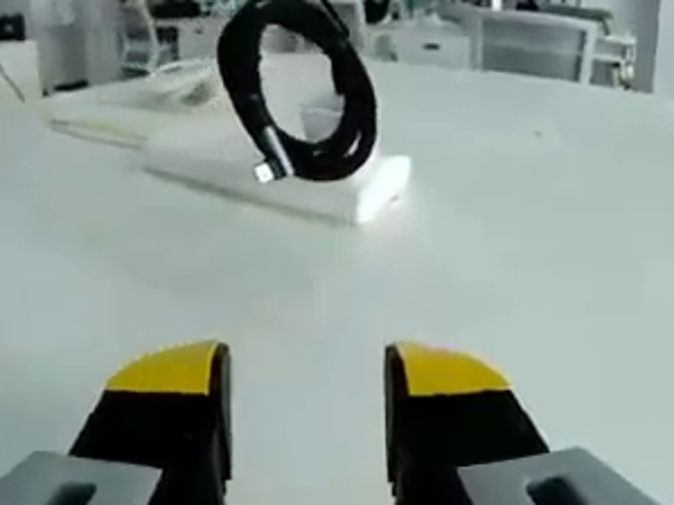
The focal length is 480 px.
How much more depth does the point at column 190, row 43 have than the point at column 566, row 280 in cm? Return JSON.
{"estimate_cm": 260.7}

is the point at column 48, row 102 more distant from the lens than the point at column 370, row 404
Return JSON.
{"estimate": true}

Based on this photo, what's the distance between the point at column 566, row 280 and the point at column 48, row 102 in cm? Return JSON.
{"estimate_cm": 71.4}

Give me the depth of the point at column 285, row 244. (Unit: cm) Return JSON.
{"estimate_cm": 28.1}

How far off is the point at column 50, row 233 from whoever took this picture in cm? Return JSON.
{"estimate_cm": 26.7}

Work out how far the point at column 190, row 43 is from the point at column 285, row 244. (Unit: cm) Return JSON.
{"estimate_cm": 306.2}

Give me the range from the camera to the point at column 107, row 213. (Unit: cm) Return JSON.
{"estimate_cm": 30.1}

